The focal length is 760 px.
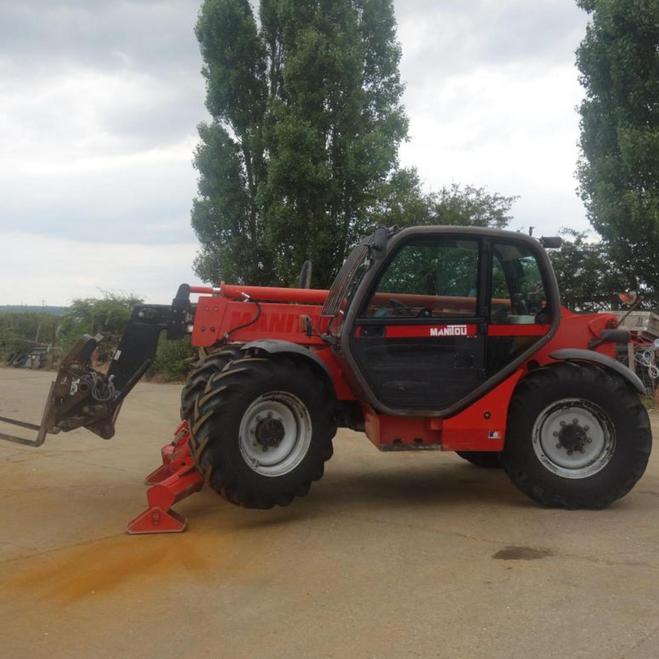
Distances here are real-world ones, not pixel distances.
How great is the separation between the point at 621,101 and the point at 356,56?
19.7 feet

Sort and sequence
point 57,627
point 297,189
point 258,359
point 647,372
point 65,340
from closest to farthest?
point 57,627 < point 258,359 < point 647,372 < point 297,189 < point 65,340

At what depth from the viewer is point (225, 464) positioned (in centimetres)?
531

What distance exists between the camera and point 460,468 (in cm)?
769

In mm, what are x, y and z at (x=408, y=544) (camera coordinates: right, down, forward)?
(519, 1413, 4968)

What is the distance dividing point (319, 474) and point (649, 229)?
1229cm

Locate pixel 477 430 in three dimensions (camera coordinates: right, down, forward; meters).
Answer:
(1.15, 0.78, 5.86)

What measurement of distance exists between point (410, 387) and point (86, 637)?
307 centimetres

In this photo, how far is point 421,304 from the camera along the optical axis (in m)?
5.94

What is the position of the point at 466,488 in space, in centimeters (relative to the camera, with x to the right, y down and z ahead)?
(123, 142, 675)

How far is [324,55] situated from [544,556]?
15069 mm

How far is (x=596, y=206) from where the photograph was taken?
16.4 meters

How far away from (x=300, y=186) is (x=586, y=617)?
14.9m

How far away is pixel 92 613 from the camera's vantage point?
3.84 metres

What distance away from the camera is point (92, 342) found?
607 cm

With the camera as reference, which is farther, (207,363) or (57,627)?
(207,363)

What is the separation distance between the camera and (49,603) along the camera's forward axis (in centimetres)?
399

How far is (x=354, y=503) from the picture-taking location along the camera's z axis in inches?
244

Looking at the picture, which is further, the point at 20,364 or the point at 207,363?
the point at 20,364

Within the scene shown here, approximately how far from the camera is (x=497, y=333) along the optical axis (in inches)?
234

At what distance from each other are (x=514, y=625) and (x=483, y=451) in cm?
374

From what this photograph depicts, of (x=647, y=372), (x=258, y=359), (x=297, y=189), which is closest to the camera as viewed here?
(x=258, y=359)
